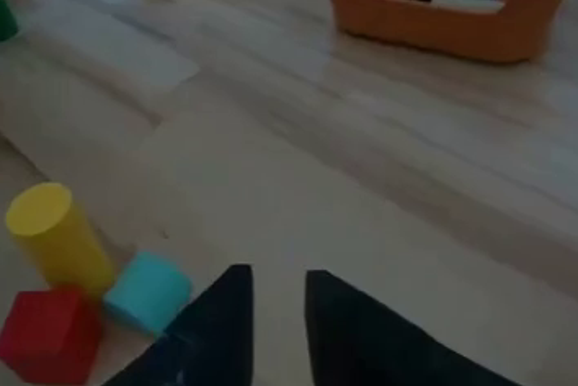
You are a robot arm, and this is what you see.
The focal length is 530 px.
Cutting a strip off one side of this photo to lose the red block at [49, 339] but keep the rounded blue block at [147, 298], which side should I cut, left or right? left
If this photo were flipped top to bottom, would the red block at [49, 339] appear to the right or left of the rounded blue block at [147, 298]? left
